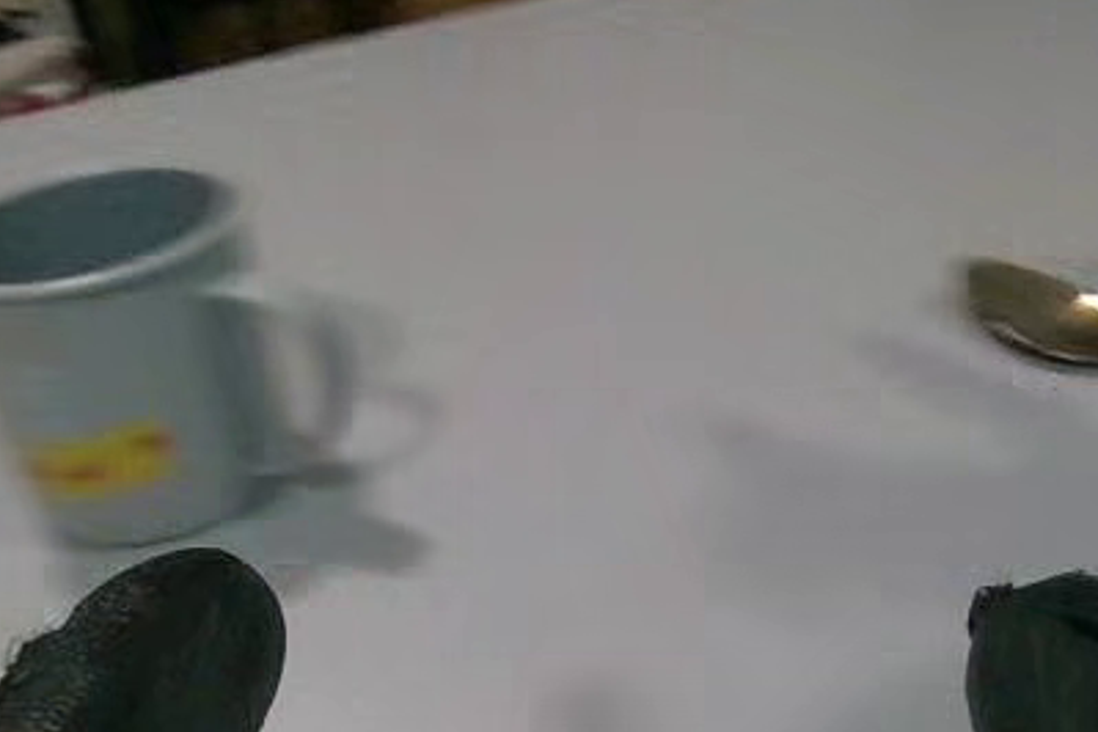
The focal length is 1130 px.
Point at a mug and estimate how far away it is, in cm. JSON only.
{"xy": [127, 342], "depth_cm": 26.5}
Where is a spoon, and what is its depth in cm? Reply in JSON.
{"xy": [1044, 315], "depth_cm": 34.6}
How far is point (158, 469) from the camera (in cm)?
28.7
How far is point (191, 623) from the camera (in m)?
0.081
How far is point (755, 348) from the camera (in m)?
0.364
